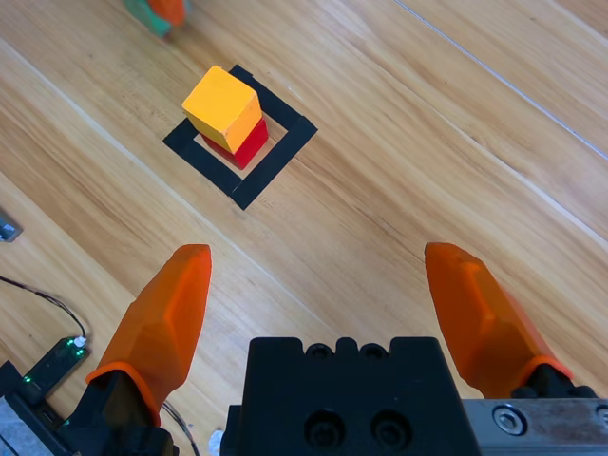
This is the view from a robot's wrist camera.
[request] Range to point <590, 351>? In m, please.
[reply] 0.318 meters, roughly.
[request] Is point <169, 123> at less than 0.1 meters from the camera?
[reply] no
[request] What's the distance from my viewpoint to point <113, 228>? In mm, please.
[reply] 332 millimeters, roughly.
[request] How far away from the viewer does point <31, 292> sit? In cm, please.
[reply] Maybe 32.3 centimeters.
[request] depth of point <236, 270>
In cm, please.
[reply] About 32.7 centimeters from the camera.
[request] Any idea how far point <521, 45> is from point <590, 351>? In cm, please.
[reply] Roughly 29.2 centimeters in a straight line.
